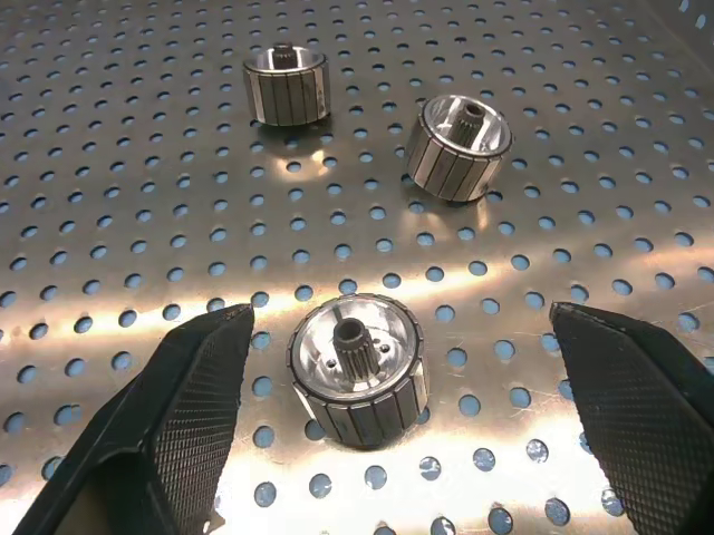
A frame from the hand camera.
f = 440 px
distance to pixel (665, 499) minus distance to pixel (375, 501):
-5.9 cm
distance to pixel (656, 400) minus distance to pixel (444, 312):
-8.9 cm
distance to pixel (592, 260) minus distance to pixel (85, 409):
2.4 cm
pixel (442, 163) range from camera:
16.5 cm
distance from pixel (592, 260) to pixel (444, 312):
6.1 cm
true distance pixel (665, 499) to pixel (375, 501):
7.8 cm
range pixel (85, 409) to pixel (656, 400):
15.3 cm
